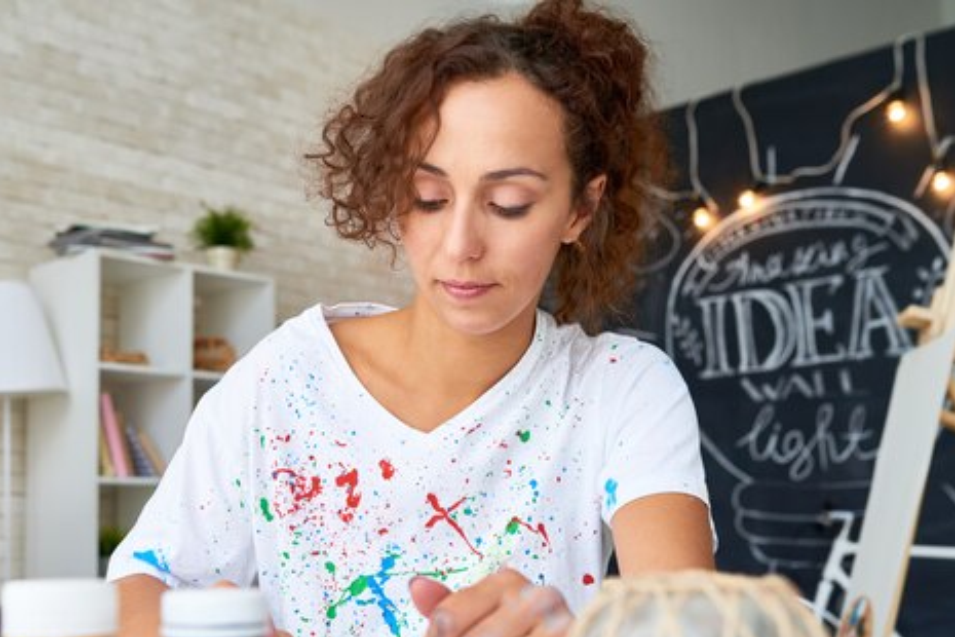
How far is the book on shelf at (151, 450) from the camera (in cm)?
412.9
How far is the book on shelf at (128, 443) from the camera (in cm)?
406.8
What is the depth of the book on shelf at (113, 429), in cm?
398.6
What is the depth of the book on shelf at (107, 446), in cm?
397.3
